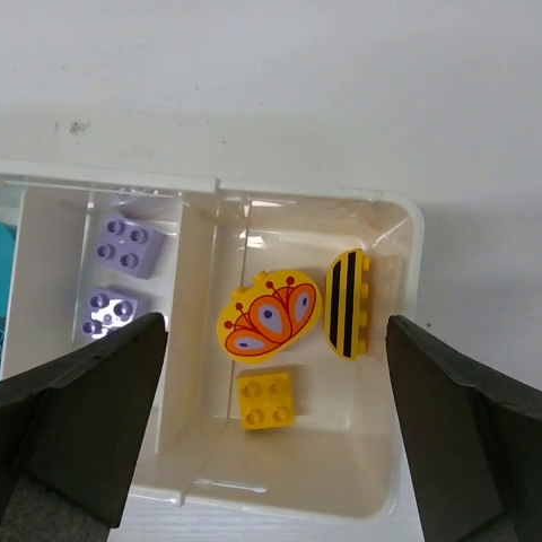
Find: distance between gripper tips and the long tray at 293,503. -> 10 centimeters.
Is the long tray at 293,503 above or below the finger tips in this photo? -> Below.
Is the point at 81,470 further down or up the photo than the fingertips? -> Down.
